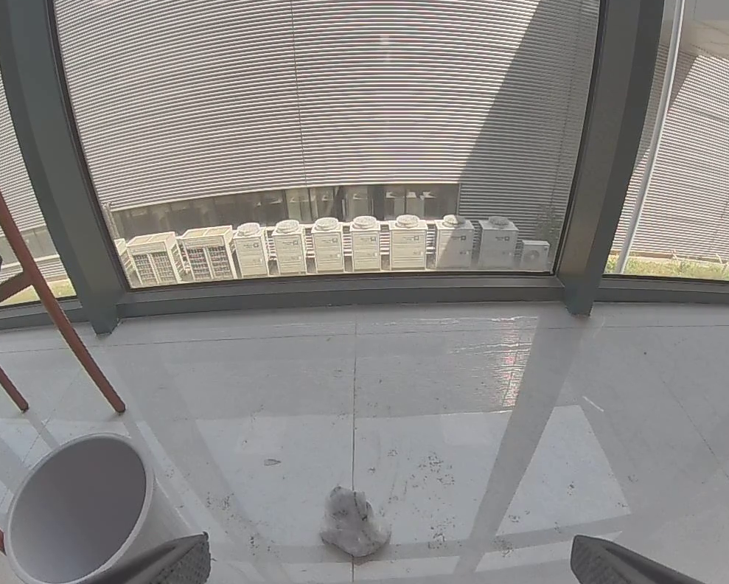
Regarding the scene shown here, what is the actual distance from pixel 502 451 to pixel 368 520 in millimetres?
315

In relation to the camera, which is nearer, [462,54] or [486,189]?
[462,54]

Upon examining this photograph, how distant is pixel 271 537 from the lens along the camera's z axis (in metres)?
0.549

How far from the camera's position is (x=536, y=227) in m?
1.110

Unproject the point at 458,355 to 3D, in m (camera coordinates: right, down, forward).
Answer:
(0.237, 0.157, 0.930)

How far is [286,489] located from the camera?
630 millimetres

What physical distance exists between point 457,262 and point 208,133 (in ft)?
2.651

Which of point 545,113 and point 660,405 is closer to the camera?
point 660,405

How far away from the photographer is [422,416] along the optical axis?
769 mm

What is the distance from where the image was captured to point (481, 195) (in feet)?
3.503

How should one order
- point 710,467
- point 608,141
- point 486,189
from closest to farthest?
point 710,467 → point 608,141 → point 486,189

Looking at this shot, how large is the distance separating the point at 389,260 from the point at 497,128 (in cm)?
48.8

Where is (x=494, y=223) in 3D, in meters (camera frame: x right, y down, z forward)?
(0.384, -0.212, 1.106)

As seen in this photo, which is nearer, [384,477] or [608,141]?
[384,477]

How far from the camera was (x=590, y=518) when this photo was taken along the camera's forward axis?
20.76 inches

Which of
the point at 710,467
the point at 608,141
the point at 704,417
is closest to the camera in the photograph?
the point at 710,467

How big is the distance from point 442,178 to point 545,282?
457 millimetres

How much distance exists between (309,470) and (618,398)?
72.2 centimetres

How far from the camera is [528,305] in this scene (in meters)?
1.115

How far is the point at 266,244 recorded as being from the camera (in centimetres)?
114.9

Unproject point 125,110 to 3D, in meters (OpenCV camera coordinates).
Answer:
(-0.661, -0.519, 0.946)

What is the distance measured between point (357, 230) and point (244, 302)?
0.398 m

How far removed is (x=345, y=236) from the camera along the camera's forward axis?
1.135 metres
